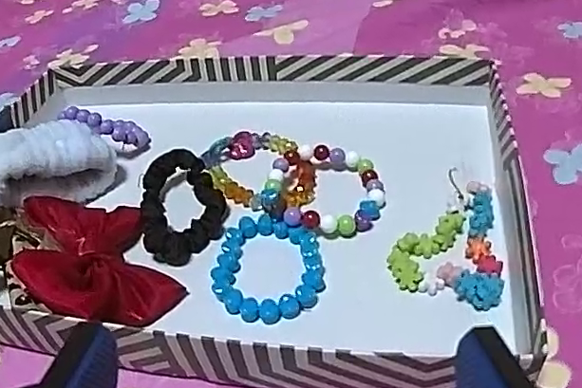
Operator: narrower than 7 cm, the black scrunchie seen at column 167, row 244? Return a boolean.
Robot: true
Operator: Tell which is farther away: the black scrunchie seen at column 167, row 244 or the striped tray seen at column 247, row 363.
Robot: That's the black scrunchie.
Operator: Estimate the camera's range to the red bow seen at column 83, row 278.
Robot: About 258 mm from the camera.
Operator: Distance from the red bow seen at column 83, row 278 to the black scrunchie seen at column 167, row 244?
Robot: Just about 51 mm.
